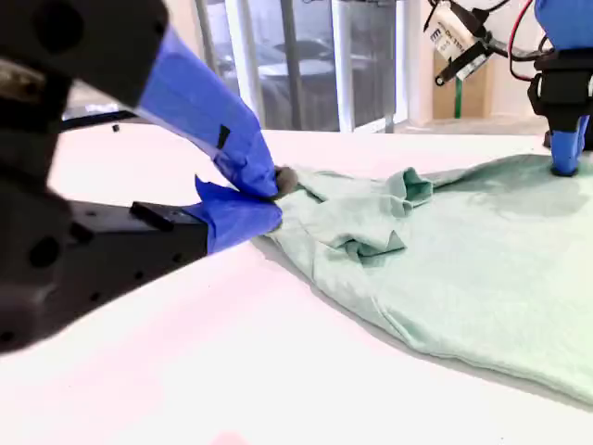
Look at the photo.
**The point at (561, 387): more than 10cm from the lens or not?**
yes

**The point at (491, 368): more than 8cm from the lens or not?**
yes

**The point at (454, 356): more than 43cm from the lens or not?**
no

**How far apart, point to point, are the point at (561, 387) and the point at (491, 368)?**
Estimated: 2.6cm.

